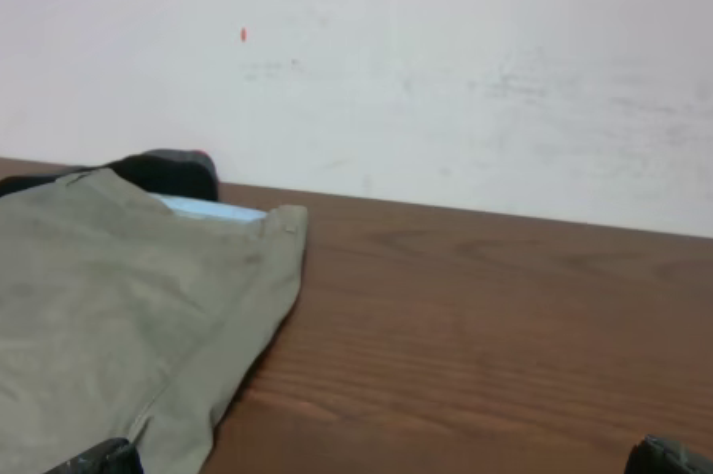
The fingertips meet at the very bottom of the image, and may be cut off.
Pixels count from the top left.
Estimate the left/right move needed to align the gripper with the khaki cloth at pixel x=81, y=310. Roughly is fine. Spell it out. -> nineteen centimetres to the left
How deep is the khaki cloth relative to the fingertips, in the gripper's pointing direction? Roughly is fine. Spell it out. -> twenty centimetres
